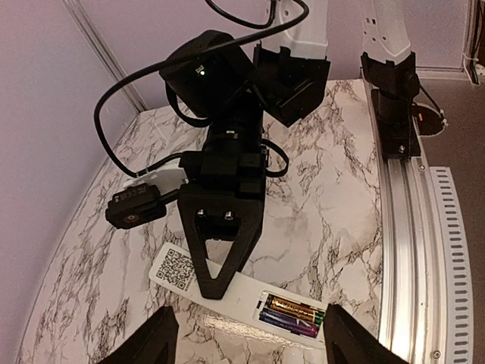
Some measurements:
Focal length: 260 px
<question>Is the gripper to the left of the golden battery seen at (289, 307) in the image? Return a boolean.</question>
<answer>true</answer>
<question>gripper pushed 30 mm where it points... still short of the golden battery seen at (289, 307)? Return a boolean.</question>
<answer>true</answer>
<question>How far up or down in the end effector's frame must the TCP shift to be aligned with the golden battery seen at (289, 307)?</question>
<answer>down 63 mm</answer>
